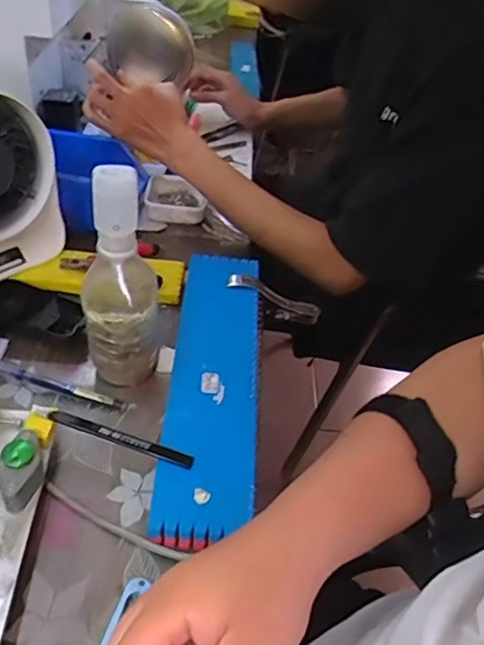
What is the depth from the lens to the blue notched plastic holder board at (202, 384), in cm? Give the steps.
Edges: (236, 258), (197, 550)
Real size across the view ≈ 28.7 cm
Size in pixels = sqrt((236 - 197)^2 + (550 - 258)^2) = 295 px
Focal length ≈ 590 px
Distance from the camera = focal length * real size / size in pixels = 590 * 28.7 / 295 = 57.4 cm
